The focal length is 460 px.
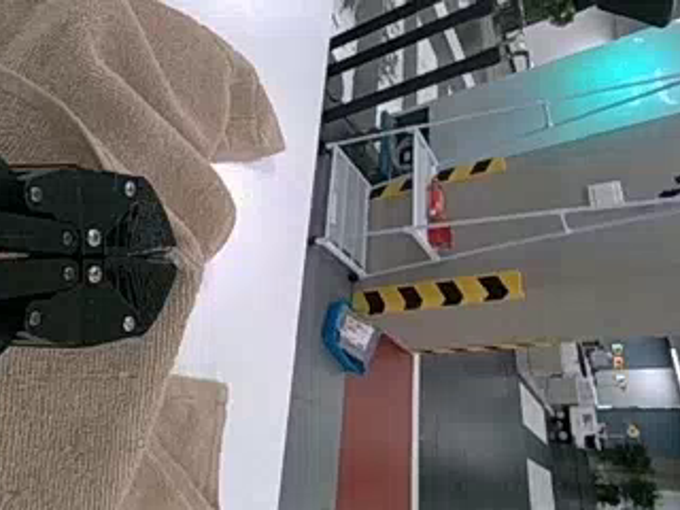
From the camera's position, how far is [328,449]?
1.953 meters

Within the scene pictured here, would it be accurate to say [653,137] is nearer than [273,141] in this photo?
No

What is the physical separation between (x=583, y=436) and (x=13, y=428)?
9.867 m

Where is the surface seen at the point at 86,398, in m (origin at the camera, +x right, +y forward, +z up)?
(-0.131, 0.234, -0.074)

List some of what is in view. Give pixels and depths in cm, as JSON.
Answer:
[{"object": "towel", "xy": [54, 426], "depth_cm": 22.5}]

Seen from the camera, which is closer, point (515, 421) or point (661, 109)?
point (661, 109)

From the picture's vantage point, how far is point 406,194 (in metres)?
2.429

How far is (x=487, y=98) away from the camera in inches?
97.19

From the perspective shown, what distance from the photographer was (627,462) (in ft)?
36.648

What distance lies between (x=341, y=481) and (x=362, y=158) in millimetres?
1693

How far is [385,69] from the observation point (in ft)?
10.646

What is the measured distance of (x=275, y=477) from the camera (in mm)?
396

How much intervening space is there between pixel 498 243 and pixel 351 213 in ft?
2.339

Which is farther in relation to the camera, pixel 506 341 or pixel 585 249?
pixel 506 341

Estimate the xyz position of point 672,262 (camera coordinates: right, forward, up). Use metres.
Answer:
(1.201, 1.680, -0.026)

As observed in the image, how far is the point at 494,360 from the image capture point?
5.131 m

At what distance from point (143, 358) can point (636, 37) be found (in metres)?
2.708

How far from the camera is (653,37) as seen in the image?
2.160 meters
